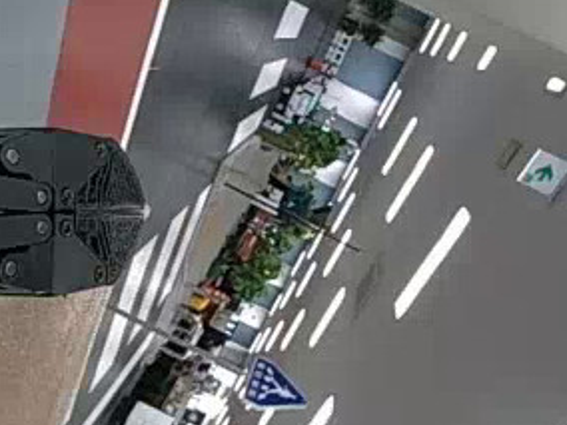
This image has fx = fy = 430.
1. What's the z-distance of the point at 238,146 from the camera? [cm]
Looks like 721 centimetres.
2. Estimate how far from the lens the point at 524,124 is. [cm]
Depth: 355 centimetres.
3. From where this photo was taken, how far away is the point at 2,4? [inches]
60 inches or so.
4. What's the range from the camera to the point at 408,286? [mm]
The point at 408,286 sits about 4360 millimetres away.
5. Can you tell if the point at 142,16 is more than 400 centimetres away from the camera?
No.
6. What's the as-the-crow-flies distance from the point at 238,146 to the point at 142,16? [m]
I'd say 4.74 metres.
